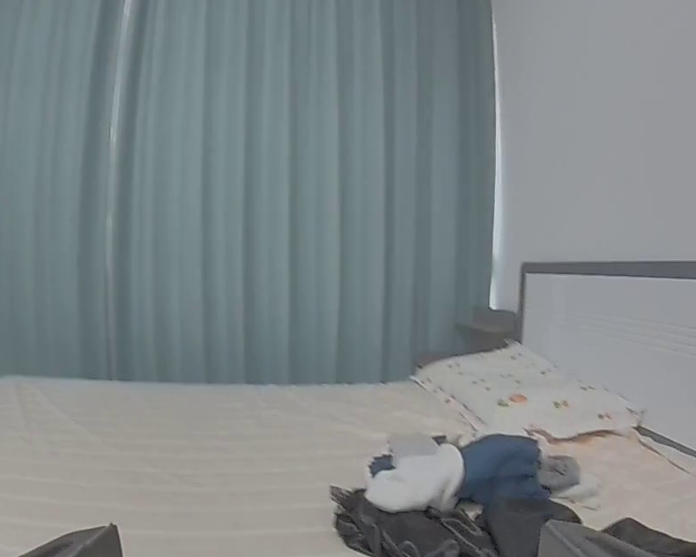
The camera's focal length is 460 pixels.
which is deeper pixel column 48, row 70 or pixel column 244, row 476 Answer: pixel column 48, row 70
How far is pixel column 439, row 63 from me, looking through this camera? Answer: about 2.00 m
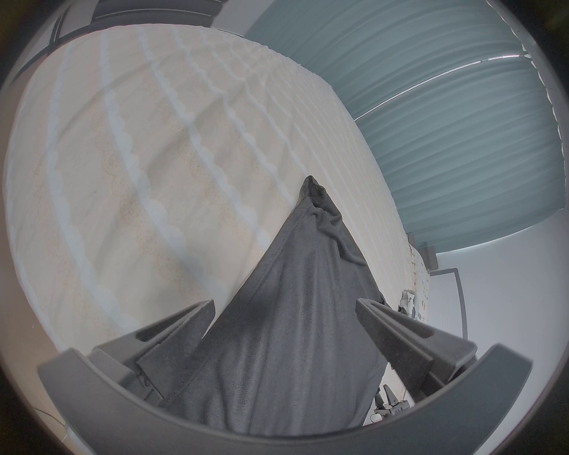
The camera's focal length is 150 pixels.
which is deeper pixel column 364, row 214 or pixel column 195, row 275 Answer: pixel column 364, row 214
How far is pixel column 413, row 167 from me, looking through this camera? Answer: about 1.09 m
